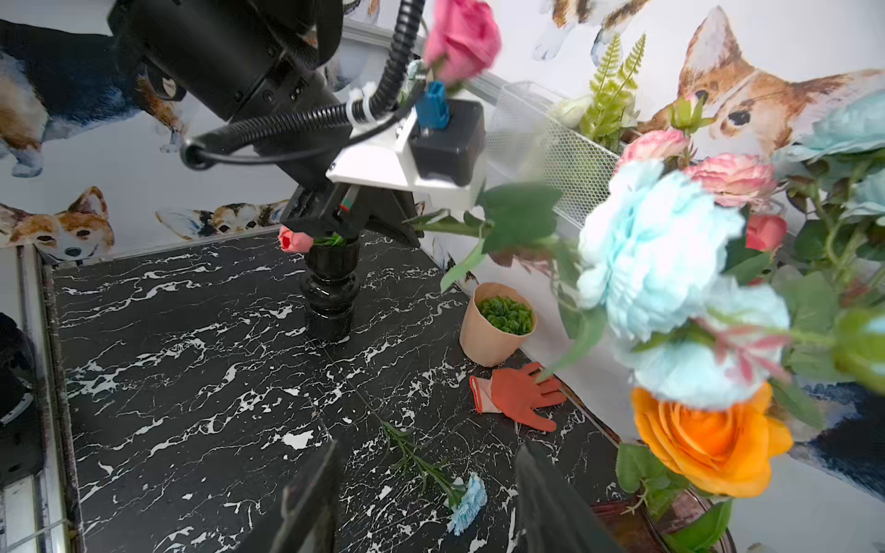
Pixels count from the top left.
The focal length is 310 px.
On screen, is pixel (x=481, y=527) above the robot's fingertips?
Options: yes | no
no
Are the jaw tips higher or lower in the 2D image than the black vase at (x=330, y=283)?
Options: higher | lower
lower
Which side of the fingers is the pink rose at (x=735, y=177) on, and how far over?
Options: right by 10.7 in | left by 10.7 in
right by 10.7 in
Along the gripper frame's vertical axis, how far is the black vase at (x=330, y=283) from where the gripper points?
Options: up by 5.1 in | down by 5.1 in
down by 5.1 in
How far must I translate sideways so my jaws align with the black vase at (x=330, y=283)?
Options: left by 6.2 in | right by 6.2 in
left by 6.2 in
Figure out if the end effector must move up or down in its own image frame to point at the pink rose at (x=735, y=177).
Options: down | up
up
